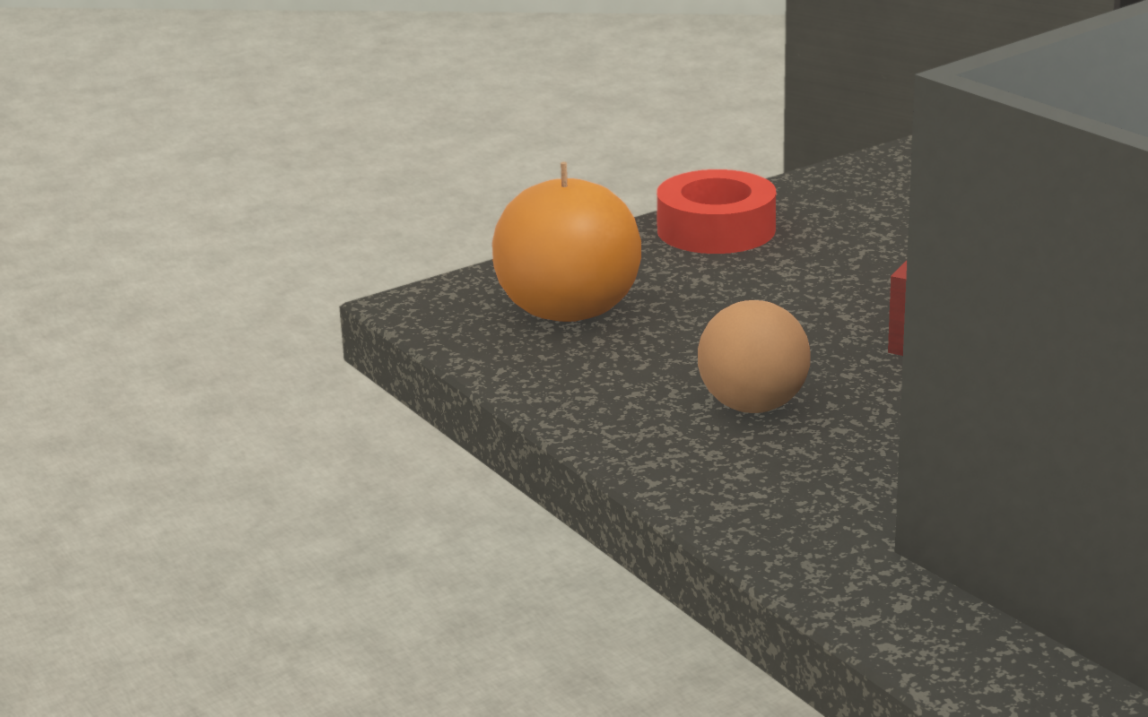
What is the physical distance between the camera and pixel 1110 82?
2.303ft

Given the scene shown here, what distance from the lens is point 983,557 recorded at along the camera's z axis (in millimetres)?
695

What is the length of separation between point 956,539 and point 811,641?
0.060m

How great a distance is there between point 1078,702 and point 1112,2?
1.320 meters

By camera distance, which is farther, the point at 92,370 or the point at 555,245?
the point at 92,370

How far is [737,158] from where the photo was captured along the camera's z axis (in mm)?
3406

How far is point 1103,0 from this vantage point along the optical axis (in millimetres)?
1868

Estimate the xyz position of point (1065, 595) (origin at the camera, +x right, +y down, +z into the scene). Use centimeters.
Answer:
(15.3, 7.4, 67.0)

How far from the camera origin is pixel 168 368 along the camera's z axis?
9.180 ft

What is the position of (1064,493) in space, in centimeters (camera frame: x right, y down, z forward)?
(15.0, 4.1, 65.7)

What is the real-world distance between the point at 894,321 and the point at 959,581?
0.173m

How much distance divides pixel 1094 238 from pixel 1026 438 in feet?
0.249

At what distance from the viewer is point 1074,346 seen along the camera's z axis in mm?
635

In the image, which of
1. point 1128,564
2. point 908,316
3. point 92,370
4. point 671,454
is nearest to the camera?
point 1128,564

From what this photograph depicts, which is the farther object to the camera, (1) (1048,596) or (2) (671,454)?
(2) (671,454)

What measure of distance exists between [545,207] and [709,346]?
107 mm

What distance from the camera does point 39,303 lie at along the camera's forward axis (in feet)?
9.820

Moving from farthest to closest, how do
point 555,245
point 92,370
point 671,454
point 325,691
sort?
point 92,370
point 325,691
point 555,245
point 671,454

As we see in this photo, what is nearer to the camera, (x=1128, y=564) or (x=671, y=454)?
(x=1128, y=564)

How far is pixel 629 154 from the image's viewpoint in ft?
11.268

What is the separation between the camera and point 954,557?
0.706 m

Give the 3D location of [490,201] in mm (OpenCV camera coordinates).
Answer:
(-128, -240, 3277)

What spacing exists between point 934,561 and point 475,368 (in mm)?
226
